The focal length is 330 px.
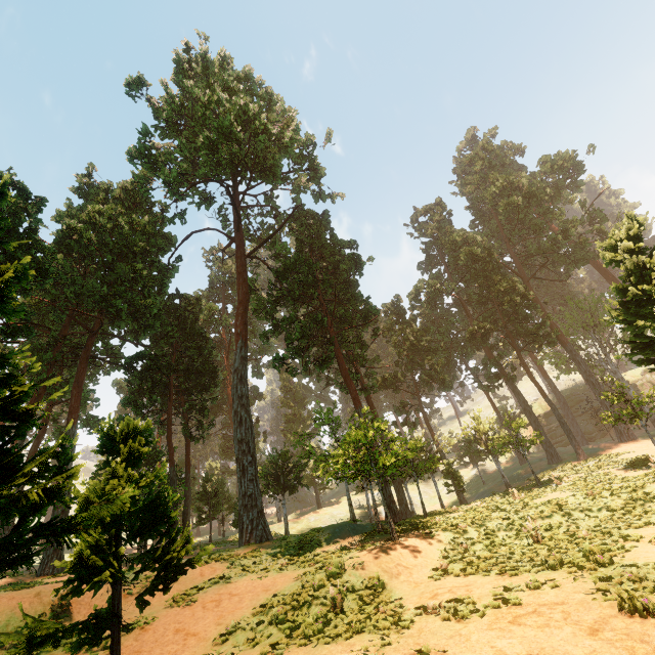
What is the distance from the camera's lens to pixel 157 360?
2864 centimetres

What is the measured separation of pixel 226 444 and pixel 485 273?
154 feet

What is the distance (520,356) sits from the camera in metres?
34.8

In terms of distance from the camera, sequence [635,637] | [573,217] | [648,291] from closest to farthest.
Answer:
[635,637] < [648,291] < [573,217]

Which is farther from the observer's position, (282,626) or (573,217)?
(573,217)

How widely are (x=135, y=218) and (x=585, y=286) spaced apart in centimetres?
7950

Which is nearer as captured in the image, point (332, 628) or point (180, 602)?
point (332, 628)

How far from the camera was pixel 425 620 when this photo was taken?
8.12m

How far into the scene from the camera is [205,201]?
104 ft

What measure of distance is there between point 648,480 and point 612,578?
984 cm

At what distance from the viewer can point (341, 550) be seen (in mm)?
14836

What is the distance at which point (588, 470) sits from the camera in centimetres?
2388

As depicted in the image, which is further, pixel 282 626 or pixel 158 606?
pixel 158 606

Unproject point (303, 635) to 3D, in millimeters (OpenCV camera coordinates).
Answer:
(-663, 8481, 9031)

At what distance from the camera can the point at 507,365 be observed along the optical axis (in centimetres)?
3594

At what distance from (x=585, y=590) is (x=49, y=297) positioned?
126 ft

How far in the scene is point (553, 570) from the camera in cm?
912

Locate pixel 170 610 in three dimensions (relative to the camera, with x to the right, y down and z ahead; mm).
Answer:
(-5929, 10679, 12359)

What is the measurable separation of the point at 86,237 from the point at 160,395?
1522cm

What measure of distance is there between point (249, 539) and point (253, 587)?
641cm

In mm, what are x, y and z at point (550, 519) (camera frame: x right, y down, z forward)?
(9181, 7915, 13508)

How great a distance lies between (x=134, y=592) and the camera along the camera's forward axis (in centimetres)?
1383

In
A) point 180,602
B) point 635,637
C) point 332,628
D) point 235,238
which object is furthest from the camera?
point 235,238
